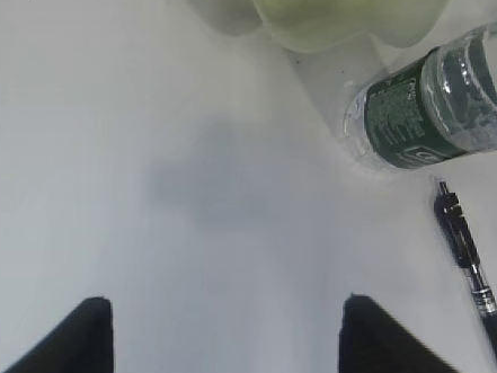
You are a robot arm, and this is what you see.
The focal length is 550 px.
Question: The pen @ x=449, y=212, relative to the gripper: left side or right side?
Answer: Right

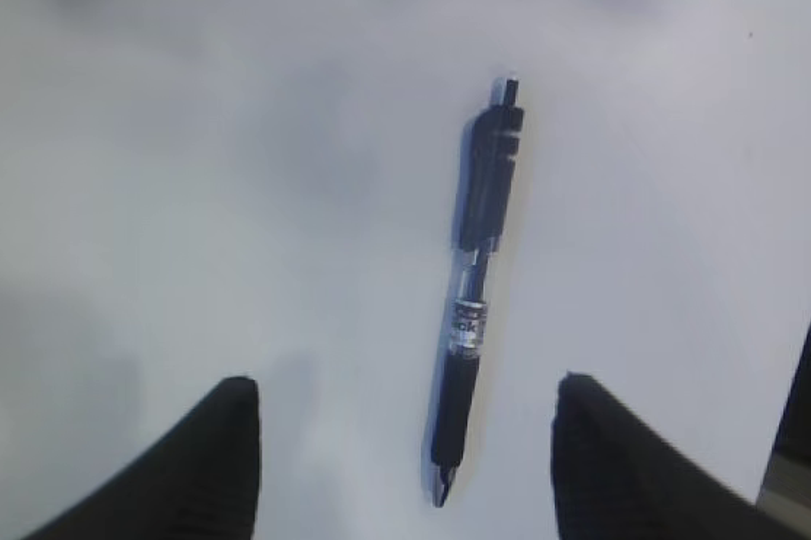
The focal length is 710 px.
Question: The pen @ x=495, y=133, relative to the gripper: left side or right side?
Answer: Right

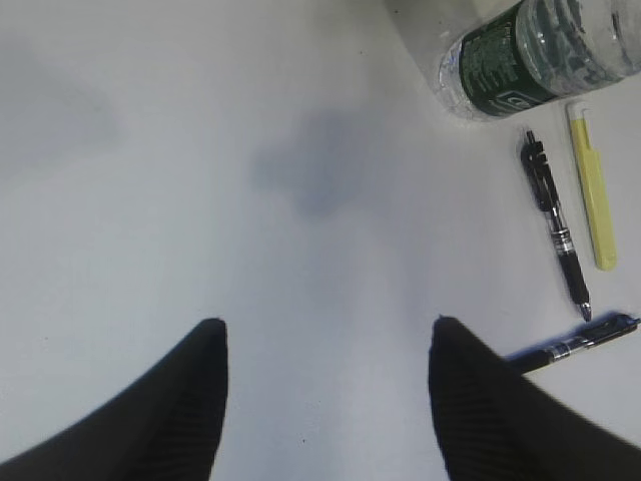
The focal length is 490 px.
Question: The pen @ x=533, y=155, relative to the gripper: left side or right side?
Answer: Right

